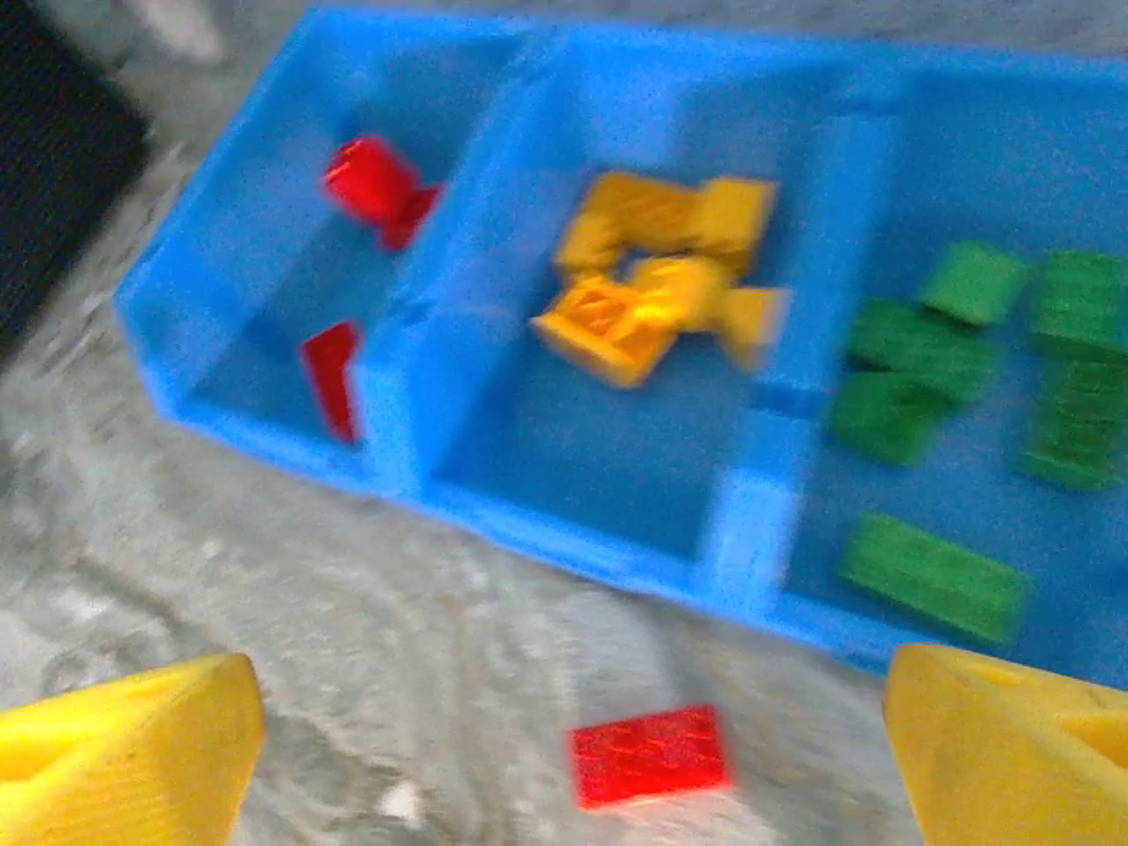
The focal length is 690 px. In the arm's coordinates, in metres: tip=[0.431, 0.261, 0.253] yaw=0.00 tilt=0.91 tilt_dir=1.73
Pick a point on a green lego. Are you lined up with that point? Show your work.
Green lego: pixel (954, 586)
Going straight down, the gripper lands at: (681, 732)
Offset right in the picture ≈ 0.116 m
Offset up in the picture ≈ 0.052 m
Picture right, in the arm's axes = (cos(yaw), sin(yaw)) = (cos(0.00), sin(0.00)) = (1.000, 0.000)
Picture up, in the arm's axes = (-sin(yaw), cos(yaw)) = (0.000, 1.000)
Move = offset right · picture right + offset up · picture up = 0.116 · (1.000, 0.000) + 0.052 · (0.000, 1.000) = (0.116, 0.052) m
Goal = tip + move = (0.431, 0.261) + (0.116, 0.052) = (0.547, 0.313) m
Distance to move = √(0.116² + 0.052²) = 0.127 m
Lined up (within 0.02 m)? 0.127 ≥ 0.02, so no
